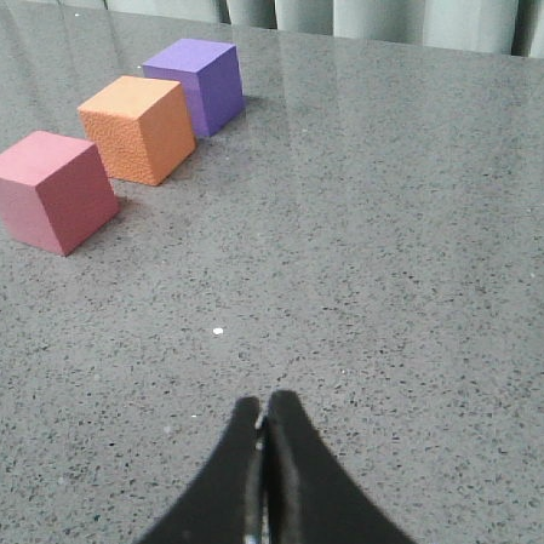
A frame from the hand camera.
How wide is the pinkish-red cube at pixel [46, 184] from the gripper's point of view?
83 mm

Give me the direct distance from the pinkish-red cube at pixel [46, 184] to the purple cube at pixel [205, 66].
182 mm

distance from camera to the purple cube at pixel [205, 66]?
498 mm

